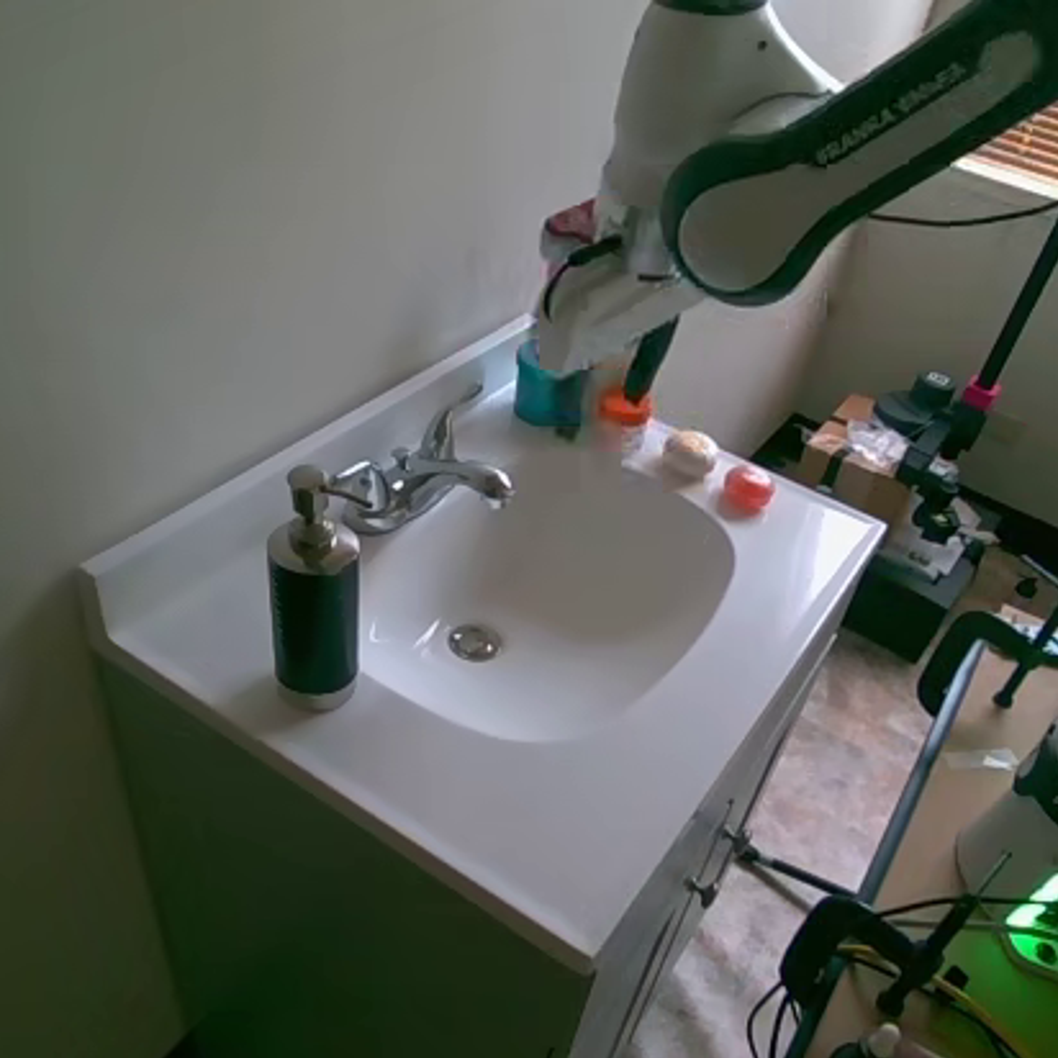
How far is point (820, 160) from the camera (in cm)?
55.0
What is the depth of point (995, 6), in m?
0.486
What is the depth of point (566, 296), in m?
0.713
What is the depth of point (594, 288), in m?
0.719
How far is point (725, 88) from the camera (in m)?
0.634
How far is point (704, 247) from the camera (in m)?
0.598
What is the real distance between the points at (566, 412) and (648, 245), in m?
0.165
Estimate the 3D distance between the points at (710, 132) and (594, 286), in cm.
12.5
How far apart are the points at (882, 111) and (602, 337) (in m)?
0.271
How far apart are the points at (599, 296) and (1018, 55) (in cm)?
29.9
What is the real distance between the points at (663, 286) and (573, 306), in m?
0.082
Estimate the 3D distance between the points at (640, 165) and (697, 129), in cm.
4.6
